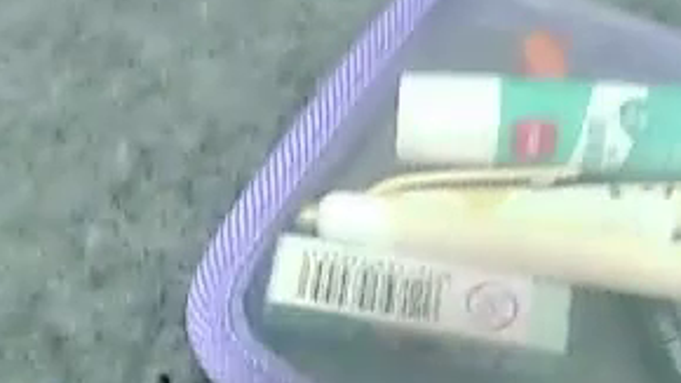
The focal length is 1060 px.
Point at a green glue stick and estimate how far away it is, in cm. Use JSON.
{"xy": [609, 130], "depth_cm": 21.7}
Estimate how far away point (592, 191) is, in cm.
21.7
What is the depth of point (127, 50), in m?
0.26
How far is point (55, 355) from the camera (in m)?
0.22
